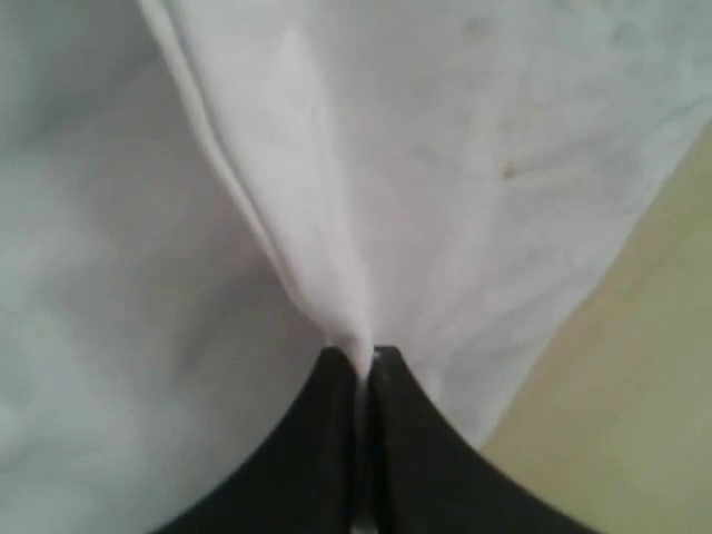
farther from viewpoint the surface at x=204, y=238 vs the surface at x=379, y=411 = the surface at x=204, y=238
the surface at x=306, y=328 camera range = 6 in
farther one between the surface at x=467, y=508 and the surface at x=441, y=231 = the surface at x=441, y=231
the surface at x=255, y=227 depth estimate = 5 in
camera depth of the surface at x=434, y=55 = 5 in
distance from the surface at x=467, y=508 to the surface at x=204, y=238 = 4 in
